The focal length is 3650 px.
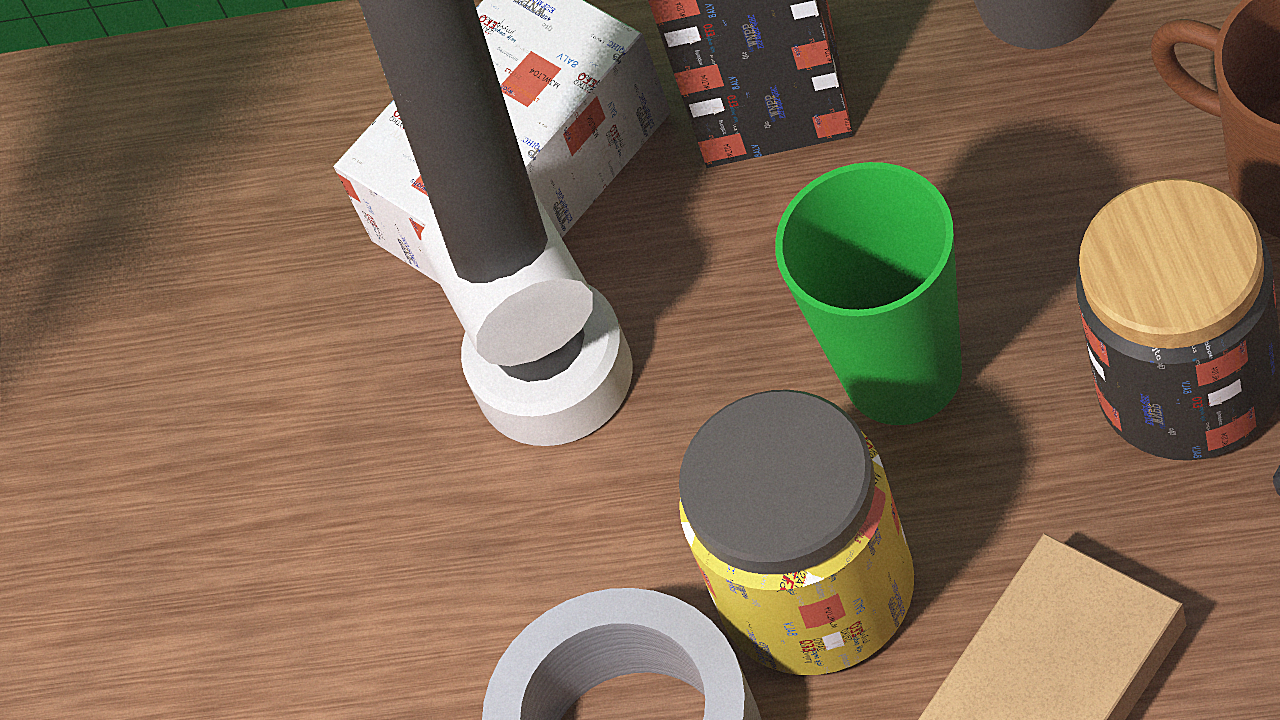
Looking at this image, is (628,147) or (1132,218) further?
(628,147)

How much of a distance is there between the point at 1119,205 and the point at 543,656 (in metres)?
0.295

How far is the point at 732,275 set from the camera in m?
1.611

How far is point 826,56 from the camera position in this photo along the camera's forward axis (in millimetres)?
1578

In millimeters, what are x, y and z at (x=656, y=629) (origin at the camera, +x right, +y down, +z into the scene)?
(7, 109, 1478)

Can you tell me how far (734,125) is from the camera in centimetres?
161.5

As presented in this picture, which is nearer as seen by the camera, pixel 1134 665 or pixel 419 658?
pixel 1134 665

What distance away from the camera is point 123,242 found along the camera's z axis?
168.8cm

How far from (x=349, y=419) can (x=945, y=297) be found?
290 millimetres

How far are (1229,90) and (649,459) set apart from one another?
0.293 meters

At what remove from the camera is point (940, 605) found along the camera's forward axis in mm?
1510

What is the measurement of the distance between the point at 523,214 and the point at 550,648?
17.7 cm

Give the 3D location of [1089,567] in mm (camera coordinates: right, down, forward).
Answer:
(182, 84, 1480)

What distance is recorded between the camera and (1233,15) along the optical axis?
4.985 ft

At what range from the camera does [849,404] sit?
1566 mm

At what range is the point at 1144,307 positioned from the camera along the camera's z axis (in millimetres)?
1436

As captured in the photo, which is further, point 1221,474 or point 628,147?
point 628,147
